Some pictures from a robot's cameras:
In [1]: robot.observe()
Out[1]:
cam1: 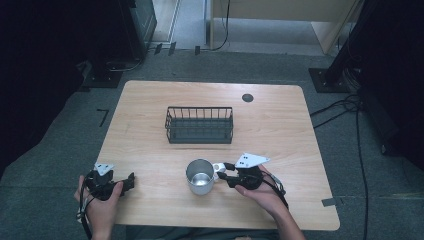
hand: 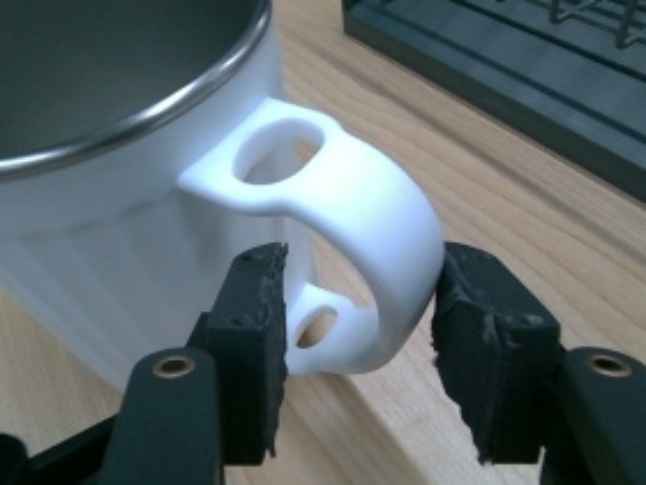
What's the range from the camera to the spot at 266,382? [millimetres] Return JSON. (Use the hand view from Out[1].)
{"estimate_mm": 71}
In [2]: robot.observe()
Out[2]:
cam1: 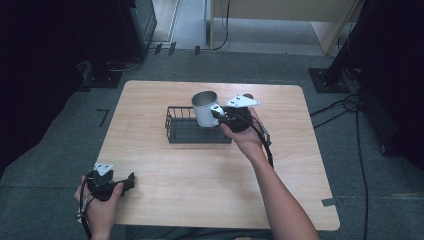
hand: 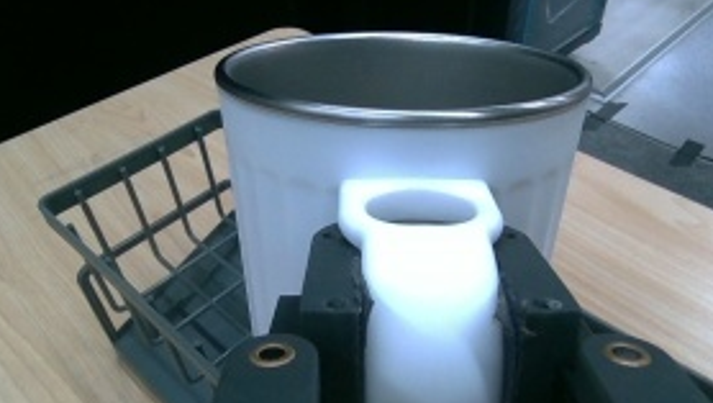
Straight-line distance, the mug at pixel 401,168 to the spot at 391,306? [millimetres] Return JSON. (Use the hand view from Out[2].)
{"estimate_mm": 33}
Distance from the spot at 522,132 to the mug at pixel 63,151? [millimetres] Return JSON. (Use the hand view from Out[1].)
{"estimate_mm": 192}
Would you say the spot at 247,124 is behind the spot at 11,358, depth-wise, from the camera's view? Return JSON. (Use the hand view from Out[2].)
{"estimate": false}
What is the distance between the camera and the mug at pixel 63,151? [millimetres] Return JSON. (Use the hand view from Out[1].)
{"estimate_mm": 80}
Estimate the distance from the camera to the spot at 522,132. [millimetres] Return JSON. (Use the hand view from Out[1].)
{"estimate_mm": 219}
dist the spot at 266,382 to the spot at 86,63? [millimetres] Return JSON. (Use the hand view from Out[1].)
{"estimate_mm": 112}
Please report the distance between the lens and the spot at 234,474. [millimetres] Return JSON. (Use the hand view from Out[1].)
{"estimate_mm": 140}
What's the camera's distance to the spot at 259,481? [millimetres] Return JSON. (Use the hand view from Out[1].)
{"estimate_mm": 138}
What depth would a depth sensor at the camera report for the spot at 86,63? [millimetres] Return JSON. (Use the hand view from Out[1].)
{"estimate_mm": 138}
